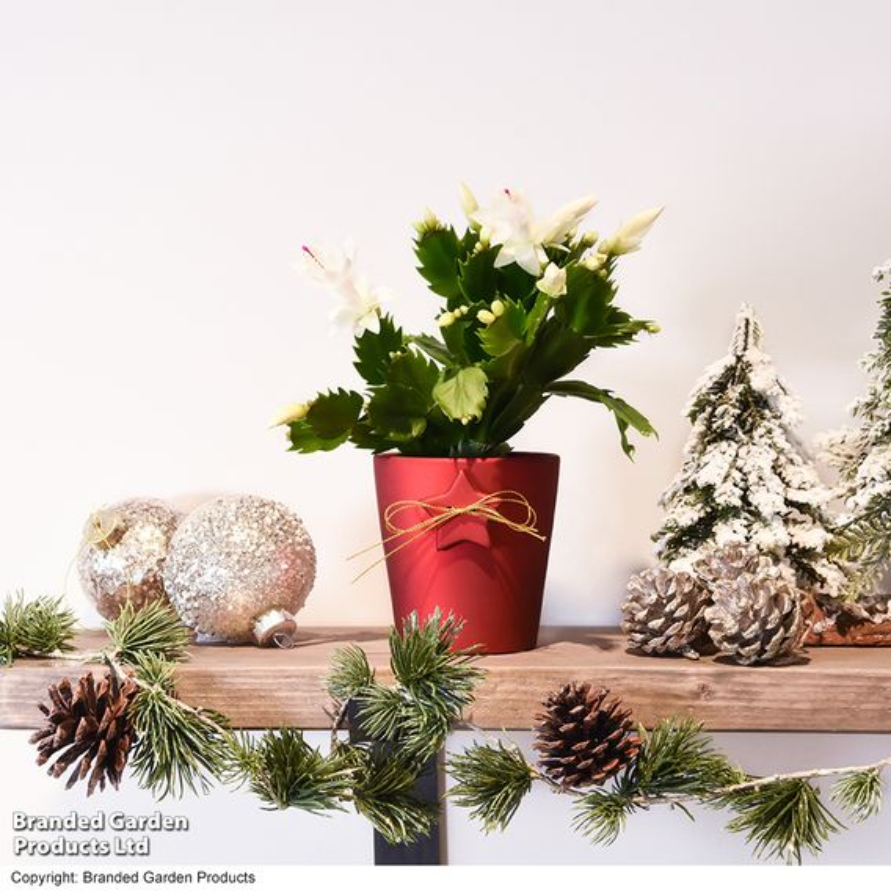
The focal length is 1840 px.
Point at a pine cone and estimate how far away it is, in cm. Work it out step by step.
Position in the image: (87, 730)
Opposite edges: (69, 788), (105, 675)
Span in pixels = sqrt((105 - 69)^2 + (788 - 675)^2) = 119 px
True span ≈ 7.4 cm
Distance = focal length * true span / span in pixels = 1840 * 7.4 / 119 = 114.4 cm
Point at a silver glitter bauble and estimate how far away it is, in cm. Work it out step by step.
Position in the image: (240, 570)
Opposite edges: (225, 496), (261, 645)
Span in pixels = sqrt((261 - 225)^2 + (645 - 496)^2) = 153 px
True span ≈ 11.1 cm
Distance = focal length * true span / span in pixels = 1840 * 11.1 / 153 = 133.5 cm
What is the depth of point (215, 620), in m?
1.32
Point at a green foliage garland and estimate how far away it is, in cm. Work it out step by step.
Position in the image: (418, 736)
Opposite edges: (3, 629), (876, 811)
Span in pixels = sqrt((876 - 3)^2 + (811 - 629)^2) = 892 px
True span ≈ 56.6 cm
Distance = focal length * true span / span in pixels = 1840 * 56.6 / 892 = 116.8 cm
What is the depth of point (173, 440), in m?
1.51
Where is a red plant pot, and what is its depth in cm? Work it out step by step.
Position in the image: (469, 541)
Opposite edges: (430, 458), (520, 650)
Span in pixels = sqrt((520 - 430)^2 + (650 - 458)^2) = 212 px
True span ≈ 14.6 cm
Distance = focal length * true span / span in pixels = 1840 * 14.6 / 212 = 126.7 cm
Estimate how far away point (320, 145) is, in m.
1.51
